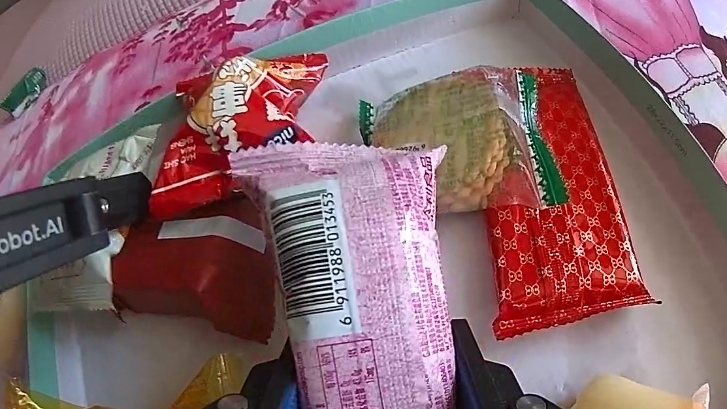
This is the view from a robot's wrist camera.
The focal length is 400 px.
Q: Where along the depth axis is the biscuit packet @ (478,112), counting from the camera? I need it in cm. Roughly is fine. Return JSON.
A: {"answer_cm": 13}
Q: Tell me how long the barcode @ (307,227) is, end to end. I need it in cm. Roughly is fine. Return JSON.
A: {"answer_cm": 4}
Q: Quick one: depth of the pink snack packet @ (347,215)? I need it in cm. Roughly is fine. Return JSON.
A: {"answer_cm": 10}
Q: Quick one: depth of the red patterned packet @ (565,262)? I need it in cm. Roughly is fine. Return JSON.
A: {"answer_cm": 12}
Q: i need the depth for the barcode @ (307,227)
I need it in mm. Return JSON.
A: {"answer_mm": 96}
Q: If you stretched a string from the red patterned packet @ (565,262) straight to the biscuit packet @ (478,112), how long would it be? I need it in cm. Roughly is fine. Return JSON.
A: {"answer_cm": 6}
